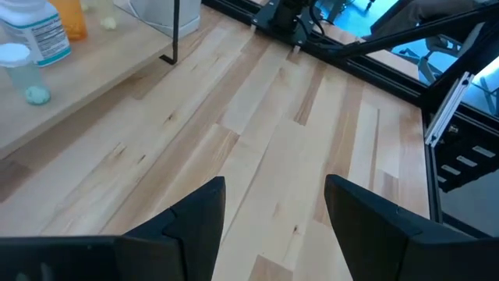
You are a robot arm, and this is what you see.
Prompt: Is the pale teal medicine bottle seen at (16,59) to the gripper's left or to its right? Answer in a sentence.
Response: With respect to the fingers, the pale teal medicine bottle seen at (16,59) is located on the left.

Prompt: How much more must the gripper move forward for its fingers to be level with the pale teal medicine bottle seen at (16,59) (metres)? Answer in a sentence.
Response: The remaining forward travel before the fingers are even with the pale teal medicine bottle seen at (16,59) is 0.148 m.

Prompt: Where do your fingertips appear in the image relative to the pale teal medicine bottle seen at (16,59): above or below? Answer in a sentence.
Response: In the image, the fingertips are below the pale teal medicine bottle seen at (16,59).

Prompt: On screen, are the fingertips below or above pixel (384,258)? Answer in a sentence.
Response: In the picture, the fingertips are above pixel (384,258).

